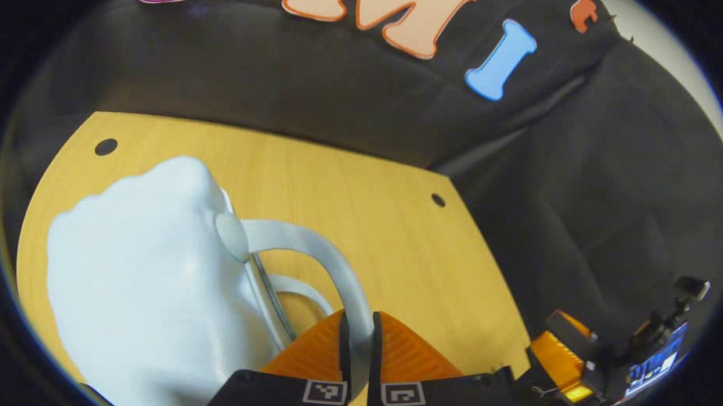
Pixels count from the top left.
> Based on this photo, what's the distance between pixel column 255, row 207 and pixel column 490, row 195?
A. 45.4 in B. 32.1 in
B
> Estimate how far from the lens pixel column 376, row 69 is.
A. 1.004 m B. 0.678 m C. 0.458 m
C
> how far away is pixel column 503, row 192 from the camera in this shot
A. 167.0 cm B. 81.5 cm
B
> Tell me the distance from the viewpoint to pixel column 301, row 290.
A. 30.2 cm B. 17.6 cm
A
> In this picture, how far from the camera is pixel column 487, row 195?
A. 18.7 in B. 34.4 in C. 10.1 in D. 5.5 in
B
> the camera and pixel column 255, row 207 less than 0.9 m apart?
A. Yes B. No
A
